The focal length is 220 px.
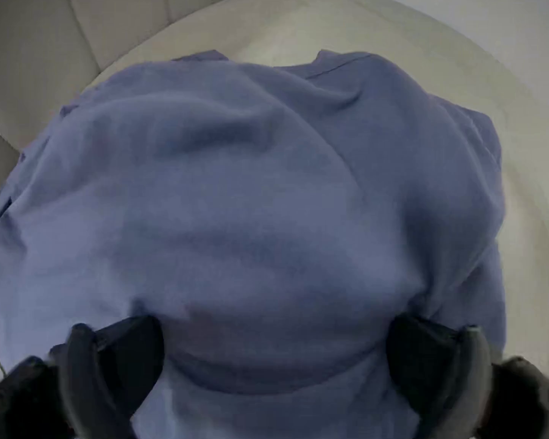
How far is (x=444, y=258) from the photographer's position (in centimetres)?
8.0

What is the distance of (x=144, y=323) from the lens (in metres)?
0.067

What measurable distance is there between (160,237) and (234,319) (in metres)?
0.044

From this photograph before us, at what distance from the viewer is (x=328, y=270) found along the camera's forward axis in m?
0.076

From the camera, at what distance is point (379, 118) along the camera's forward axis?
0.327 ft

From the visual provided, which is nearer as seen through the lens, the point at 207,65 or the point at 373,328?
the point at 373,328

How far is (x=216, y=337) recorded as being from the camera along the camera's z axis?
0.251ft

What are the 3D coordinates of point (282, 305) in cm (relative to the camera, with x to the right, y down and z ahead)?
(0.3, 3.2, 7.6)

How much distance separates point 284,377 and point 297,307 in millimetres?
35

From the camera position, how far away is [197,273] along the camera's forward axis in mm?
78

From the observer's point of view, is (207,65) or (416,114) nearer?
(416,114)

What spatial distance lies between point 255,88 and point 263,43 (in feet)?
0.422

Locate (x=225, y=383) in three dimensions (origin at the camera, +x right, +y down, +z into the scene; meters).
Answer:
(-0.021, 0.072, 0.075)

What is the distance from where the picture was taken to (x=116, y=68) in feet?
0.540

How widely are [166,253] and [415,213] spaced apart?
0.361 ft

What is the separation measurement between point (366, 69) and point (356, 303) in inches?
5.34

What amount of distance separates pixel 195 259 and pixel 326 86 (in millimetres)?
121

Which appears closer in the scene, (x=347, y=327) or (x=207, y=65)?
(x=347, y=327)

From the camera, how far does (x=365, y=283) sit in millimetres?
76

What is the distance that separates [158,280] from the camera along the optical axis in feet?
0.252

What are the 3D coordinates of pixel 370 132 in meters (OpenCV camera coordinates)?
(0.050, -0.045, 0.099)
